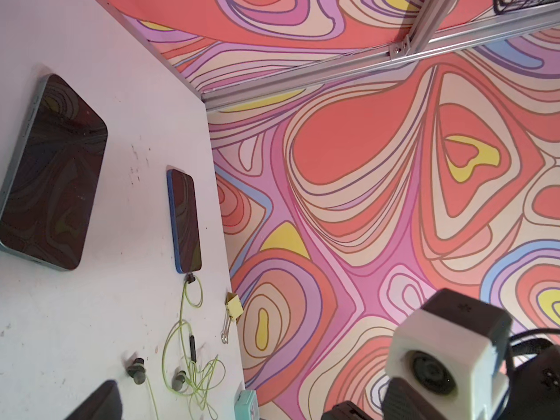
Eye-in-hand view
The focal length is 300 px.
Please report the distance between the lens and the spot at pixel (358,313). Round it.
67 centimeters
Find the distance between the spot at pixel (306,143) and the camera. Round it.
69 centimeters
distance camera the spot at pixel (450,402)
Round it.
12 centimeters
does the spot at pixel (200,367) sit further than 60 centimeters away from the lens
no
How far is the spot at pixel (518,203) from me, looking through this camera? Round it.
64 centimeters
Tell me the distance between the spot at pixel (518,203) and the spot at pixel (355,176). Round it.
31 centimeters
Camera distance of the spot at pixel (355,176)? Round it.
68 centimeters
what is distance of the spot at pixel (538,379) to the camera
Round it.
19 centimeters
